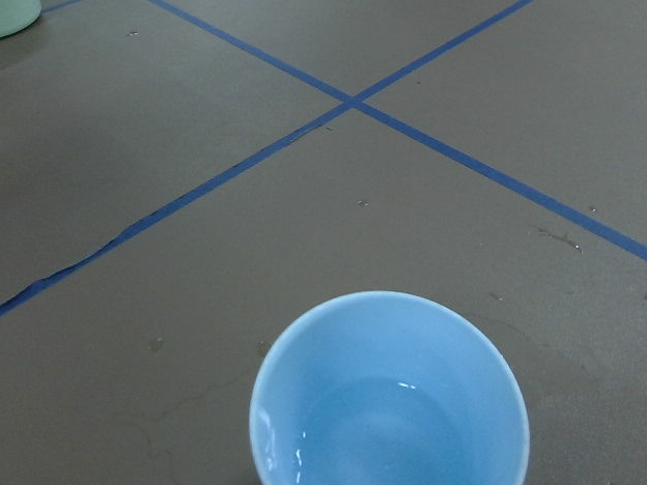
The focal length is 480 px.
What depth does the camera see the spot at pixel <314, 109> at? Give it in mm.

378 mm.

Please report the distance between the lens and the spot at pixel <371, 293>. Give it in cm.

15.8 cm.

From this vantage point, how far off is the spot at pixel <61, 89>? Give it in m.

0.422 m.

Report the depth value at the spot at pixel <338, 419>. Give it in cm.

19.3 cm.

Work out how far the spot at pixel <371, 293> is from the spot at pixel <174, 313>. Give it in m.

0.140 m.

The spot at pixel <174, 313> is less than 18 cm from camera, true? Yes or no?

No.

